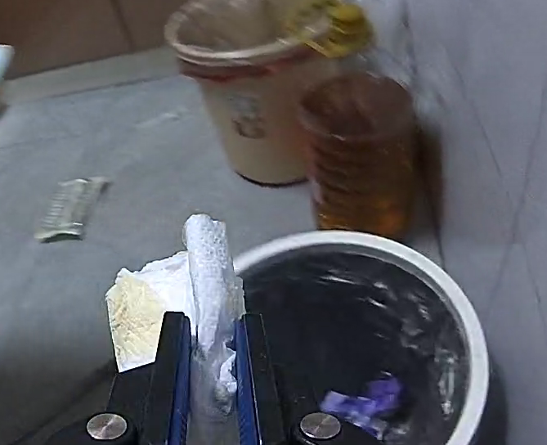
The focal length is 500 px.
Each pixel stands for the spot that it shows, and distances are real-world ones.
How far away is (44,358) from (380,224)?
54.3cm

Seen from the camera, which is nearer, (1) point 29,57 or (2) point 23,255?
(2) point 23,255

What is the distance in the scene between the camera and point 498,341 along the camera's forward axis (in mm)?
432

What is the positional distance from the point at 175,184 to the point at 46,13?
0.561m

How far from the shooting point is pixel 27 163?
105.5cm

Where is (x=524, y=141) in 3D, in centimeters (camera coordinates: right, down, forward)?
(18.5, -5.7, 33.5)

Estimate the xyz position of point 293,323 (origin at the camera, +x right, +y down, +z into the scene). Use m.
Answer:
(0.021, 0.097, 0.481)

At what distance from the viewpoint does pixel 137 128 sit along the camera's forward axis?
3.494ft

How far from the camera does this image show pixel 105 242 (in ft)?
2.788

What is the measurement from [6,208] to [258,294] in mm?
756

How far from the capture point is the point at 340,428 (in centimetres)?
8.2

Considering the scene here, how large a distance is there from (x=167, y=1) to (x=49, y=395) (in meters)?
0.835

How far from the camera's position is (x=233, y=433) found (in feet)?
0.379

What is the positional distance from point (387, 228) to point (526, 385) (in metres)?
0.397

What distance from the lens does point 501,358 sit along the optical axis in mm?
417

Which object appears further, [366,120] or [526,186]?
[366,120]

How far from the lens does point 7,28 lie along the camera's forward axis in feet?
3.475

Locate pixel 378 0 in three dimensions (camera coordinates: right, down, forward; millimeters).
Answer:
(177, -354, 752)

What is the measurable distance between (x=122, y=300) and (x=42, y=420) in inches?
24.57

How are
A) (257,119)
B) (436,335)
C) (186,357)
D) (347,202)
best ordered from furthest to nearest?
(257,119), (347,202), (436,335), (186,357)

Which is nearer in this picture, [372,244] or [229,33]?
[372,244]

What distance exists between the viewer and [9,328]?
75.3 cm

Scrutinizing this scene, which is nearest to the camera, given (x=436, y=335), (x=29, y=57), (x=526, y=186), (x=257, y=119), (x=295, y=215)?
(x=526, y=186)
